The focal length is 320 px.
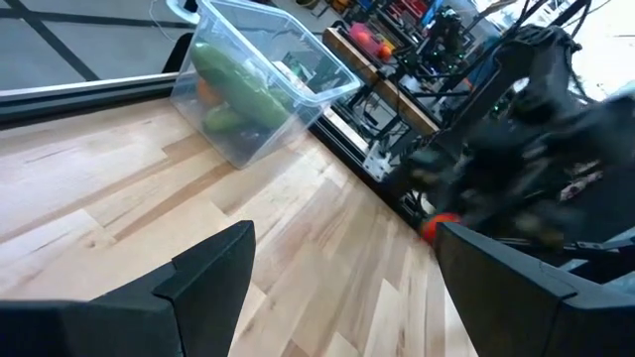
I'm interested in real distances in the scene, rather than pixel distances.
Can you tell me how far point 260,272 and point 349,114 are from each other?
101.20 inches

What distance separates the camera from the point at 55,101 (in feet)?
1.03

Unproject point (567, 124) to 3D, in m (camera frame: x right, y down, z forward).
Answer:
(0.255, -0.059, 0.327)

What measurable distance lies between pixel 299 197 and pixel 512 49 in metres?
0.47

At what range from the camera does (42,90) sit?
0.31m

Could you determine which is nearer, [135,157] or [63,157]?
[63,157]

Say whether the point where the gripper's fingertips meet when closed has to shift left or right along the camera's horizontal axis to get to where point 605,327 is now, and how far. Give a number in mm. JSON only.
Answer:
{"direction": "right", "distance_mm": 35}

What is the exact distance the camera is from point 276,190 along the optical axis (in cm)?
46.5

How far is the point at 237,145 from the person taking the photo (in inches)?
16.83

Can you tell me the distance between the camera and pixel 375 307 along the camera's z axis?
0.43 m

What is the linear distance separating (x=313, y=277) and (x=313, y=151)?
279 millimetres

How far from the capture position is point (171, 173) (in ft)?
1.20

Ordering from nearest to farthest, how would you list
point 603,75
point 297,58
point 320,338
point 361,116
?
1. point 320,338
2. point 297,58
3. point 361,116
4. point 603,75

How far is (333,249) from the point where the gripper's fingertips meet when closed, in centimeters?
36.0

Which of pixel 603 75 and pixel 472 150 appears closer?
pixel 472 150

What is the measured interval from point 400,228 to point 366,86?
1.15m

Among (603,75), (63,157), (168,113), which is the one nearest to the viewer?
(63,157)

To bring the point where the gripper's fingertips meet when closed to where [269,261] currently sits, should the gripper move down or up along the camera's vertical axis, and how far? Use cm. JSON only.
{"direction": "down", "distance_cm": 7.4}

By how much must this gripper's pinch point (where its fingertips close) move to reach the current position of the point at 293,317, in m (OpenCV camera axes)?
(-0.038, 0.127, 0.233)

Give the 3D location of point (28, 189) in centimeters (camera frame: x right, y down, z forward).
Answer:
(-23.8, 0.7, 26.0)

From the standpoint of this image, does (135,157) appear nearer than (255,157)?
Yes

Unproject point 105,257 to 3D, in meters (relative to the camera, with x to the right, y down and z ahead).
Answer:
(-0.177, 0.063, 0.264)

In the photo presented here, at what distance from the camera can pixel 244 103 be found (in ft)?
1.30

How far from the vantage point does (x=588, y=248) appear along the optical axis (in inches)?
22.63

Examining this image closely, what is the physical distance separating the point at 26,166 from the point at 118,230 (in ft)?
0.30

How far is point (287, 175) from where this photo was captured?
510mm

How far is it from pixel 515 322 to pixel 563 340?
0.01 meters
